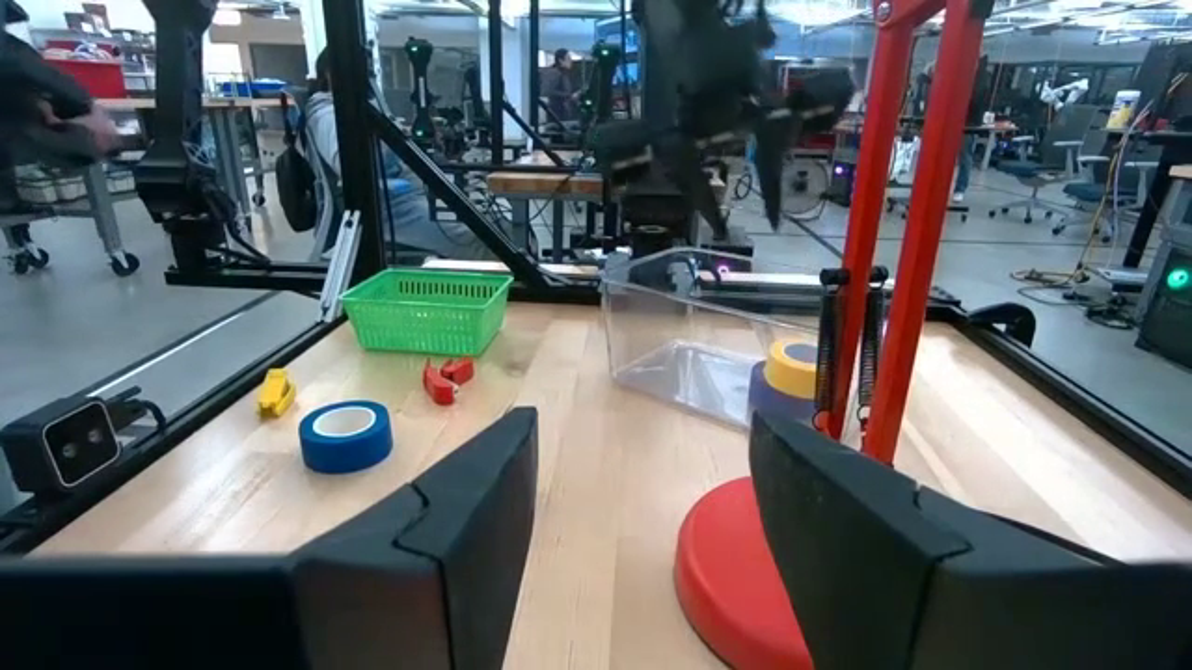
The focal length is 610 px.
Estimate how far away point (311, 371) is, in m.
0.556
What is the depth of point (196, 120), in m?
0.760
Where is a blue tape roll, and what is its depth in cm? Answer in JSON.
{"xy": [345, 436], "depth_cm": 41.0}
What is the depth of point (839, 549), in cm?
7.6
